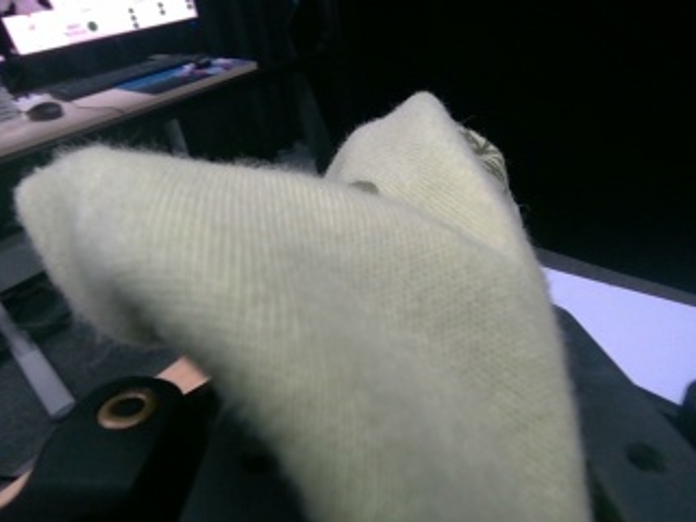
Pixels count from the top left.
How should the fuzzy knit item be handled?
Grip gently, avoid snagging the knit
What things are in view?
Fuzzy knit fabric, desk, screen, keyboard, mouse, gripper parts
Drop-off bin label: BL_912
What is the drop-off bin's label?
The drop-off bin's label is BL_912.
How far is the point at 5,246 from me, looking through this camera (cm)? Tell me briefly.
Looks like 143.6 cm.
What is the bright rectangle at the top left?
It is a lit computer screen.
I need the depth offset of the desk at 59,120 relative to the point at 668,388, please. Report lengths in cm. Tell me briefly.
by 71.1 cm
